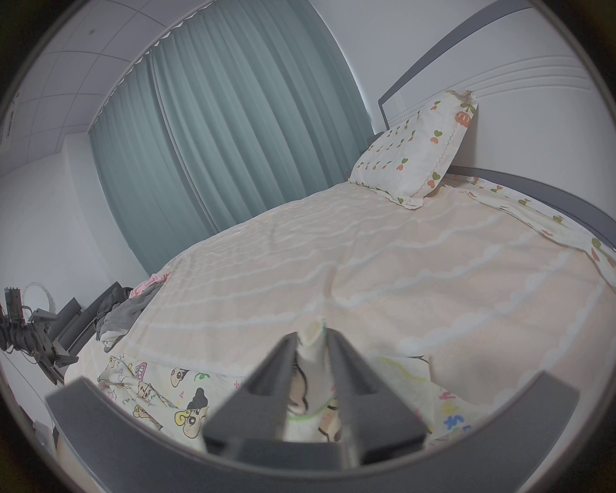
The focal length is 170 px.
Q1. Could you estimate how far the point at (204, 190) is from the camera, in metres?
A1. 1.400 metres

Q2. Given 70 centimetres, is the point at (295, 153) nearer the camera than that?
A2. nope

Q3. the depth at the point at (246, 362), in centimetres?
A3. 16.5 centimetres

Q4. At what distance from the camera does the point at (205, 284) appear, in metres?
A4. 0.421 metres

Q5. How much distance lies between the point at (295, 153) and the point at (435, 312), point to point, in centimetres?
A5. 144.1 centimetres

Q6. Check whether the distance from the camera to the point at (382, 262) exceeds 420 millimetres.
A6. nope

